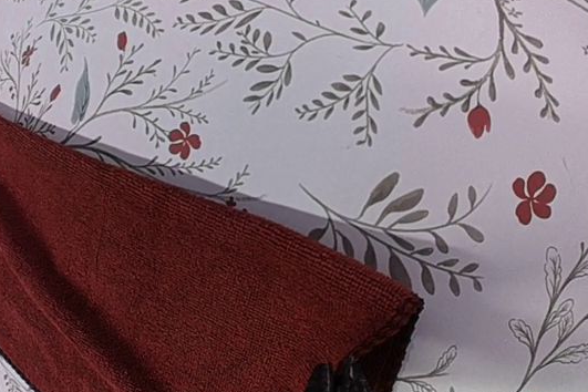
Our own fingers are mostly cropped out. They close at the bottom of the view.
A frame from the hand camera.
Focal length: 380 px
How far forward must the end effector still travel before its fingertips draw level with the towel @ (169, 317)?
approx. 34 mm

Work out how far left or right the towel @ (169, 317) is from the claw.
left: 64 mm

